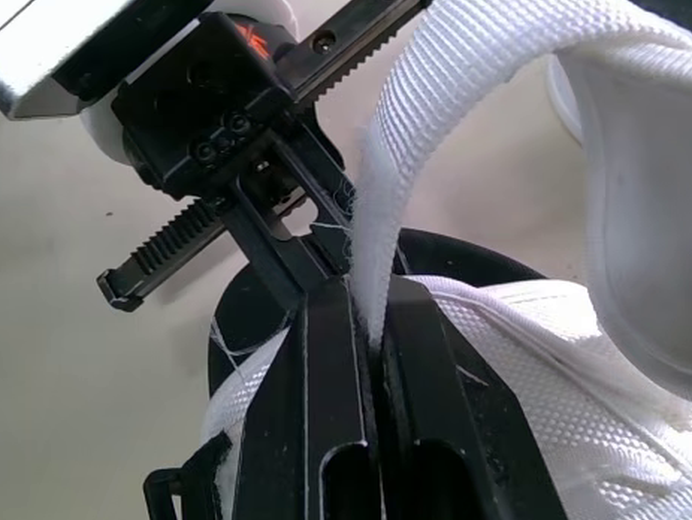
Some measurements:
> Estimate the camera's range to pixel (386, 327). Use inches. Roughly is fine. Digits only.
3
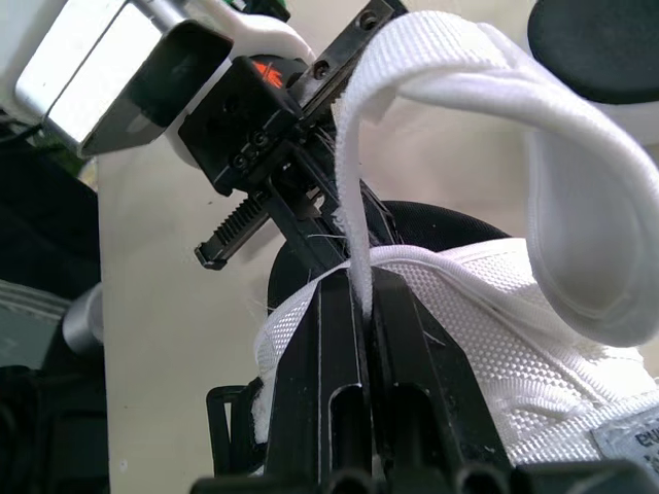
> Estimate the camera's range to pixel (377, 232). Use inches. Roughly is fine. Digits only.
5
